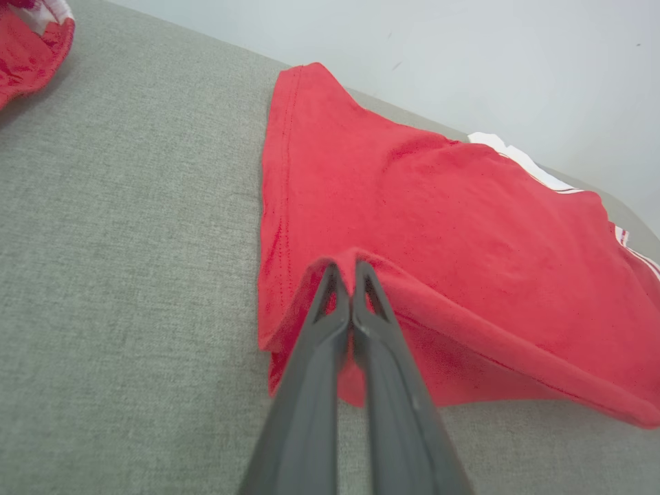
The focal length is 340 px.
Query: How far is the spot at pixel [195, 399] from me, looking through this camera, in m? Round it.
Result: about 0.13m
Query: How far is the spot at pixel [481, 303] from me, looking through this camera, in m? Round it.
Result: about 0.22m
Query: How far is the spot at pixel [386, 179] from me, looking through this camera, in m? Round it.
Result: about 0.27m
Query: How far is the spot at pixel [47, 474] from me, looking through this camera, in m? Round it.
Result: about 0.10m
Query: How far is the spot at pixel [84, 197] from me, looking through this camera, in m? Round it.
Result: about 0.16m
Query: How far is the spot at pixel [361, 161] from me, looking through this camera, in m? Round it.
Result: about 0.26m
